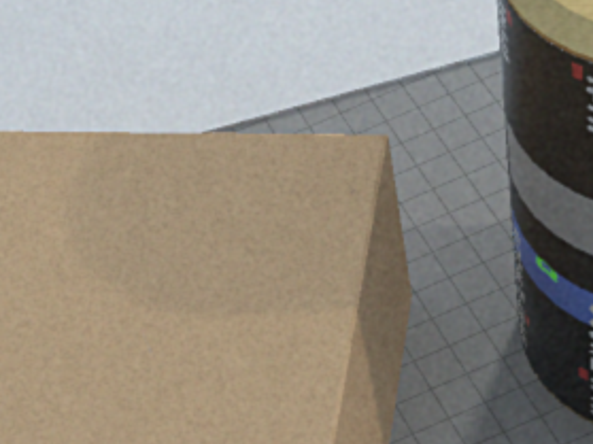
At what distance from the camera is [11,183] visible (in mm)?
375

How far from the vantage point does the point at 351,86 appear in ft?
1.51

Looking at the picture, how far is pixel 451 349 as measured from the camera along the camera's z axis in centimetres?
40.2

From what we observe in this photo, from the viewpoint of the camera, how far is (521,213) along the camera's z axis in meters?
0.35

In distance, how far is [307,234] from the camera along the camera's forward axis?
35.3 cm

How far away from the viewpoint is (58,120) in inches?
18.41
